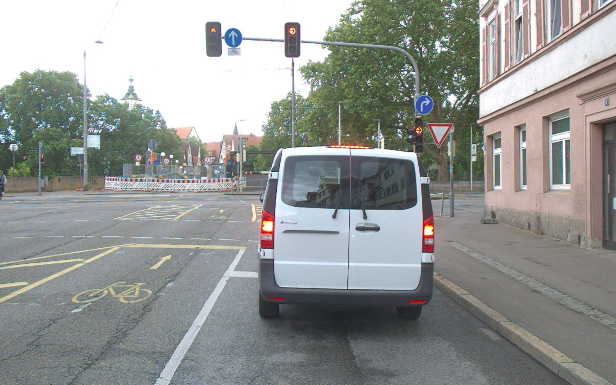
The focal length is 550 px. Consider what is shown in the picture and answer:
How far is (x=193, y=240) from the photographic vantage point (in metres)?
13.1

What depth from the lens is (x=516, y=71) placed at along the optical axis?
15.8m

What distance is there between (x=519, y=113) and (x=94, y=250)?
11904 millimetres

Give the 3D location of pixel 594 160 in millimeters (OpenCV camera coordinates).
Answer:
(5997, -646, 11289)

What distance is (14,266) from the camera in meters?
9.22

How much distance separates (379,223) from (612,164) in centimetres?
787

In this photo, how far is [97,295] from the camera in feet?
23.7

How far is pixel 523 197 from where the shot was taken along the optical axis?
15534mm

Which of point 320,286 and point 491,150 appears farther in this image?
point 491,150

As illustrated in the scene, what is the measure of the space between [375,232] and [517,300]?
253 centimetres

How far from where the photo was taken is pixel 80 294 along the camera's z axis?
736 centimetres

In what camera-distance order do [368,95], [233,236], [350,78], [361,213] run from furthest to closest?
[368,95] > [350,78] > [233,236] > [361,213]

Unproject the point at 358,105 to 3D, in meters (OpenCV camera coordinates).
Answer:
(4.06, -6.77, 44.32)

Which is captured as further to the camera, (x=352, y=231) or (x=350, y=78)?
(x=350, y=78)

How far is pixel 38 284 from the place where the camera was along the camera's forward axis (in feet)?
26.0

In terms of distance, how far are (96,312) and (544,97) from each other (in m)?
11.8

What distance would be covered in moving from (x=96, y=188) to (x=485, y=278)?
44963 mm

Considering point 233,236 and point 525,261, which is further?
point 233,236

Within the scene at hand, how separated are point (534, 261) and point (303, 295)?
250 inches

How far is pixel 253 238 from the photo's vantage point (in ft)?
45.0

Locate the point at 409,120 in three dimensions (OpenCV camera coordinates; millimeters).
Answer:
(10460, -7047, 55814)

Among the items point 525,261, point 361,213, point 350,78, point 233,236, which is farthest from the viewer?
point 350,78

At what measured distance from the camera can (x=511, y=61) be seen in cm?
1615
